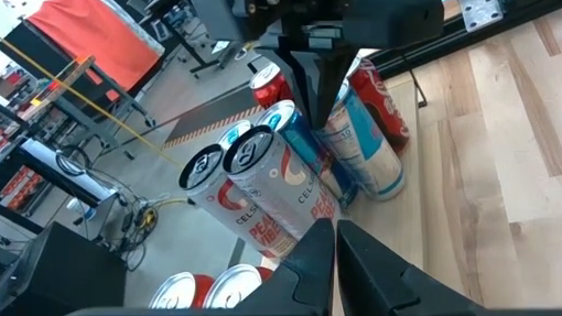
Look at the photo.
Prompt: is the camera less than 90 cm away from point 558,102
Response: yes

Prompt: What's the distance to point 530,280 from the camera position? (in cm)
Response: 28.5 cm

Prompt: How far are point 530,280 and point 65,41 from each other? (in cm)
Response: 541.5 cm

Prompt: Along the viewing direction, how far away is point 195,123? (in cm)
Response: 353.5 cm

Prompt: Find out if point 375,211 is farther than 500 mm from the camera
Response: no

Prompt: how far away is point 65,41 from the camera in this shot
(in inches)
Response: 181.3 in

